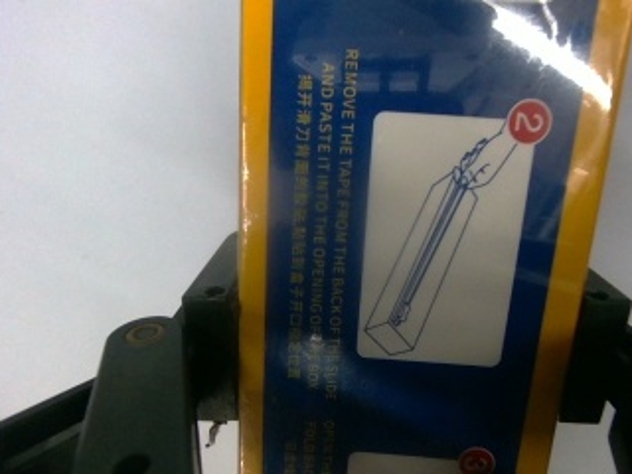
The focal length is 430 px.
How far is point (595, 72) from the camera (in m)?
0.062
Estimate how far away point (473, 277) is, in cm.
7.0
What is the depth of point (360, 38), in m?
0.063
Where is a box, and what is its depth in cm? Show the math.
Pixel: (429, 107)
Endpoints: (239, 237), (591, 237)
Apparent size = 591 - 239 = 352 px
True size ≈ 5.7 cm
Depth = focal length * true size / apparent size = 430 * 5.7 / 352 = 7.0 cm
